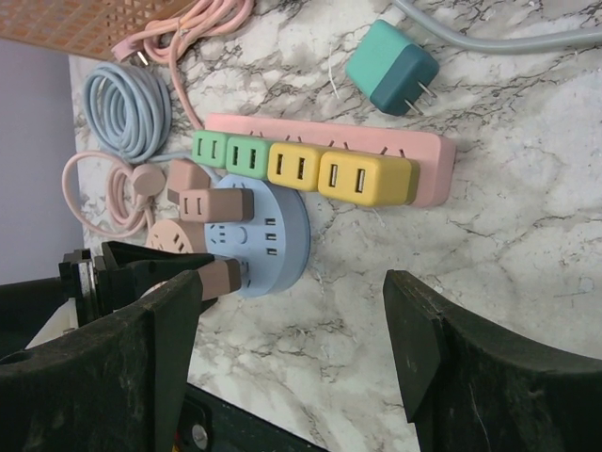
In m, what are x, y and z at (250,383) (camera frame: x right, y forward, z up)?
(-0.050, 0.406, -0.157)

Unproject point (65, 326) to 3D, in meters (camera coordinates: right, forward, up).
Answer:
(-0.114, 0.199, -0.049)

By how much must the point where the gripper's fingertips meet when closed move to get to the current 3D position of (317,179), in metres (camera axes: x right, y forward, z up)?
(0.012, 0.085, 0.046)

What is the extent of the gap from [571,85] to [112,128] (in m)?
0.464

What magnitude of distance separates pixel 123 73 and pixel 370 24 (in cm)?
27.5

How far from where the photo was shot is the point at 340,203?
31.2 cm

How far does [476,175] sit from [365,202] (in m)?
0.079

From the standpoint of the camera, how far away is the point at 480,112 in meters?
0.236

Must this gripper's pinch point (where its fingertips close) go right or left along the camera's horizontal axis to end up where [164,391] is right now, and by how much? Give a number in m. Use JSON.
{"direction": "left", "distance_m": 0.034}

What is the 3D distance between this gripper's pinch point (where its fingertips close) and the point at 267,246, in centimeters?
18.1

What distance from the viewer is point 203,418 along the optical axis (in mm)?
460

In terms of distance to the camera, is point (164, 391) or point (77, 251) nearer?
point (164, 391)

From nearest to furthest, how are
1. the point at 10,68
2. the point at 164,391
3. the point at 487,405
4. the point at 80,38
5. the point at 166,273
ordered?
the point at 487,405
the point at 164,391
the point at 166,273
the point at 80,38
the point at 10,68

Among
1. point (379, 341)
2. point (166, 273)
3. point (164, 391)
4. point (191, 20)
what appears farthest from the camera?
point (191, 20)

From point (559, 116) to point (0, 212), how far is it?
2.418 ft

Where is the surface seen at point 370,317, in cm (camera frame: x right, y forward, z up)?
(5.2, 30.2, -6.8)

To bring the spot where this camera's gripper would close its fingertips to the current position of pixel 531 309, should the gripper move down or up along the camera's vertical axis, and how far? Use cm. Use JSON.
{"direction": "down", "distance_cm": 2.8}

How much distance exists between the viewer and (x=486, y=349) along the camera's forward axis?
0.249 feet

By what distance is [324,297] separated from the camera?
0.331m

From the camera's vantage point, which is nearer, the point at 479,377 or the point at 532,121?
the point at 479,377

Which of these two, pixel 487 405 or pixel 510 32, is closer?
pixel 487 405

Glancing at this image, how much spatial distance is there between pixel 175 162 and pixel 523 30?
12.74 inches

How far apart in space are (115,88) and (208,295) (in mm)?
307

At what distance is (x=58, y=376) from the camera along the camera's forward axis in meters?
0.064

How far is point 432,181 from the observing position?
0.232 m

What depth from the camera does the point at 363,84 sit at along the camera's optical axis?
10.18 inches

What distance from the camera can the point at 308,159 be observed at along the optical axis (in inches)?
9.25
